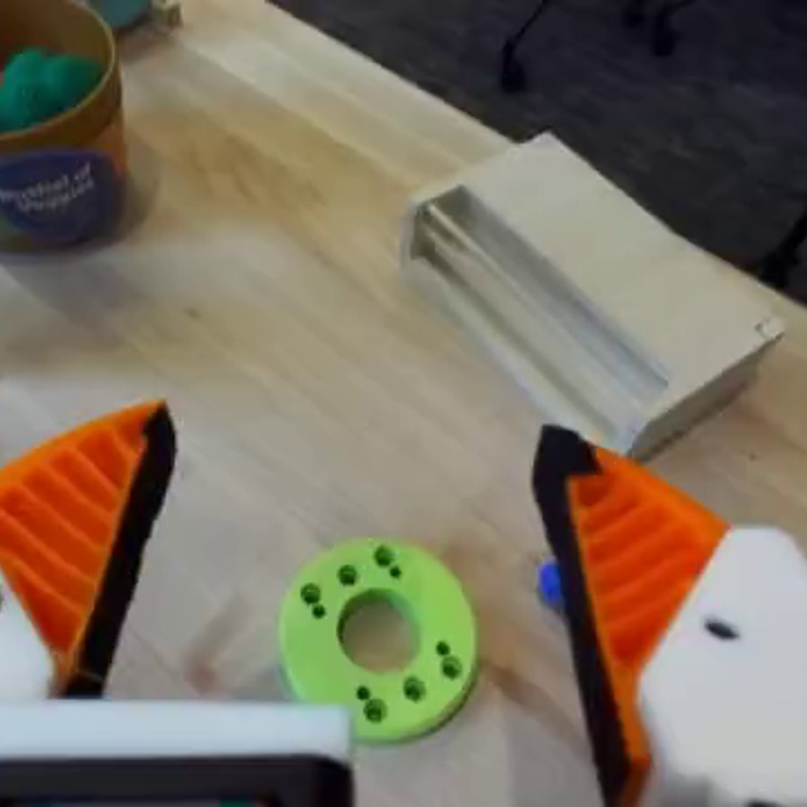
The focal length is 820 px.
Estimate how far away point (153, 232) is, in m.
0.513
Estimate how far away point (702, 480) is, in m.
0.431
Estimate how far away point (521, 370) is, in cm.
45.6
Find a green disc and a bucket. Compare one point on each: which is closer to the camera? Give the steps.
Green disc: pixel (404, 702), depth ≈ 34.4 cm
Bucket: pixel (21, 187), depth ≈ 44.0 cm
Compare the depths: 34.4 < 44.0
Closer to the camera: green disc
